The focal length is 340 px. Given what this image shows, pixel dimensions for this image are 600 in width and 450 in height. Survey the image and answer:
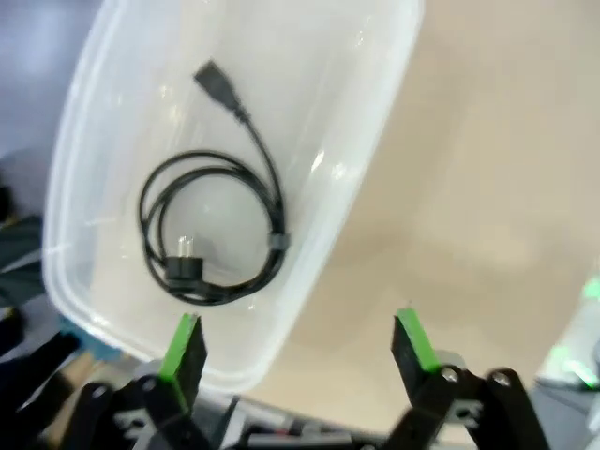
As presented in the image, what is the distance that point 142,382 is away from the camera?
0.314ft

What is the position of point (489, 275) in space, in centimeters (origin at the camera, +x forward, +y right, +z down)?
(32.7, 20.8, 4.8)

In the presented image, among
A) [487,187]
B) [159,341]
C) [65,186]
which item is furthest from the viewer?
[487,187]

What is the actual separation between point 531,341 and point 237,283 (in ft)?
1.209

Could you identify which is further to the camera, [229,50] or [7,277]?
[7,277]

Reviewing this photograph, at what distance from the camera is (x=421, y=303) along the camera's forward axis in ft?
1.112

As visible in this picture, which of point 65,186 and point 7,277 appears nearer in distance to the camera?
point 65,186

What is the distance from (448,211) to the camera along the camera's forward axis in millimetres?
313

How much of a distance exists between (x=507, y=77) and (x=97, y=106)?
14.69 inches

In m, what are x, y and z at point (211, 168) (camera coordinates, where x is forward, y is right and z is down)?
(0.297, -0.079, -0.057)

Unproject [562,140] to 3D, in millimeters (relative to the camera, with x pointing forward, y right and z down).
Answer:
(282, 290, -100)

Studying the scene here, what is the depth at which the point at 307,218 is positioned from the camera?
320 mm

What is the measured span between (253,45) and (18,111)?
1.702 meters

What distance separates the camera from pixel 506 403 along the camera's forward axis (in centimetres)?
7.8

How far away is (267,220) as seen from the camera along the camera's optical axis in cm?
31.8

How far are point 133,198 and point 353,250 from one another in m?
0.227

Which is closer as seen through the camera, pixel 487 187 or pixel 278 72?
pixel 278 72

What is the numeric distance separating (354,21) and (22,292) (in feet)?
4.299

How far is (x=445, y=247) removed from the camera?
322 millimetres

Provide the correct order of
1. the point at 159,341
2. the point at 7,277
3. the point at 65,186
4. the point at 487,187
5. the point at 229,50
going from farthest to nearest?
the point at 7,277
the point at 487,187
the point at 229,50
the point at 159,341
the point at 65,186

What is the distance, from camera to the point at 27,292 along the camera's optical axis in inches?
37.18

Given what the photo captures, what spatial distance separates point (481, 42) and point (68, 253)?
0.430 metres

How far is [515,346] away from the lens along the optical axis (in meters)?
0.347
